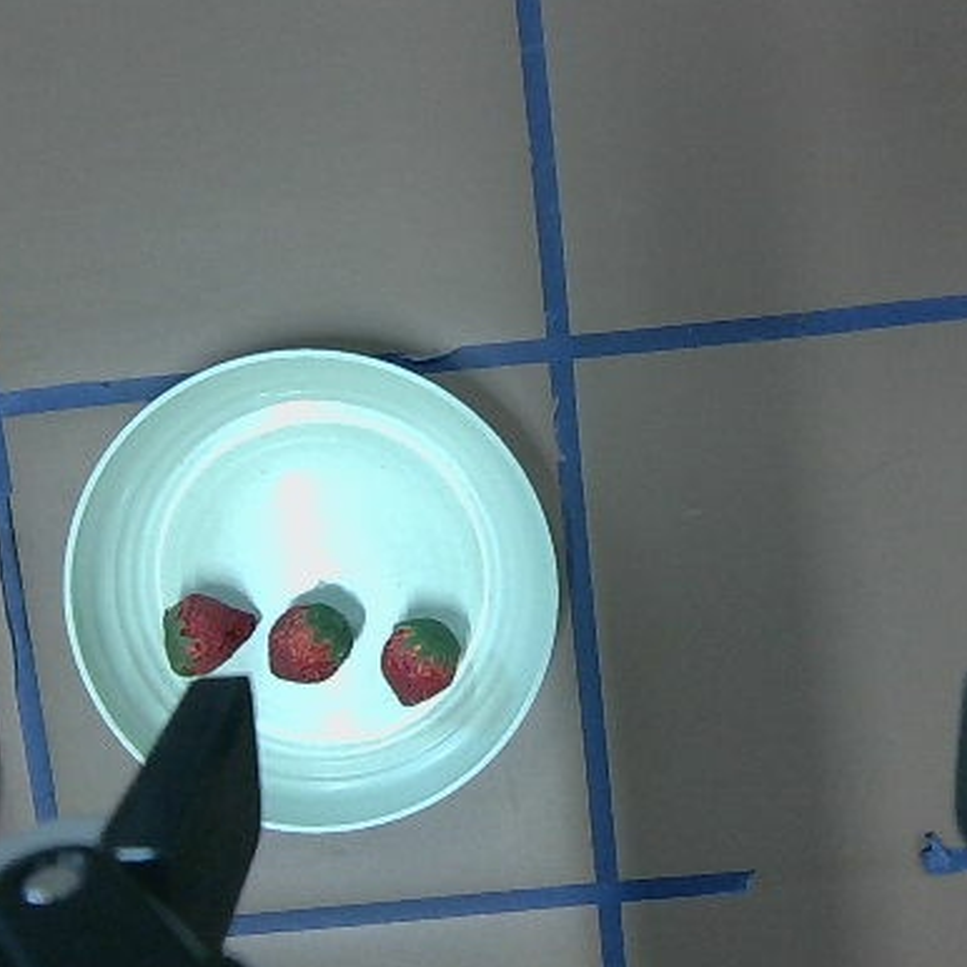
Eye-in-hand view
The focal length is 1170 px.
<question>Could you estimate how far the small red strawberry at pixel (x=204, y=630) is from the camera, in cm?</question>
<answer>That's 46.4 cm.</answer>
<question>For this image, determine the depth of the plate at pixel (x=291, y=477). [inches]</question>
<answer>18.9 in.</answer>
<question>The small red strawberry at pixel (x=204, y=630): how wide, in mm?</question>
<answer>Just about 31 mm.</answer>
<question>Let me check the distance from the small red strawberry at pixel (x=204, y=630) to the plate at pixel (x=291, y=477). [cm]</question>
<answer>Roughly 6.9 cm in a straight line.</answer>
